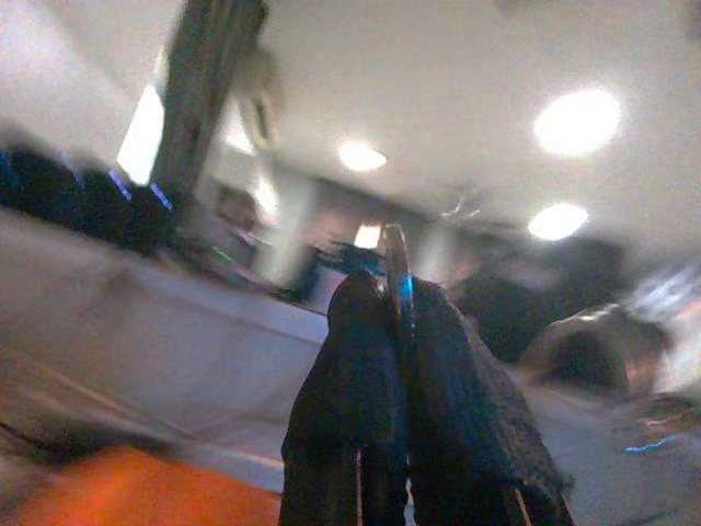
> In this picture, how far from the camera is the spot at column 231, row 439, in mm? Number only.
527
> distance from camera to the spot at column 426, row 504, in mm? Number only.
60
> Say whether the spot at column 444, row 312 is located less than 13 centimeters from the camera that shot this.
yes
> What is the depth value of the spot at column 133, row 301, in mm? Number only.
519
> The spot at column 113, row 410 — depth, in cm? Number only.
51.3
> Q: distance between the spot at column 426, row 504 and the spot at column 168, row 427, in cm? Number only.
53.5
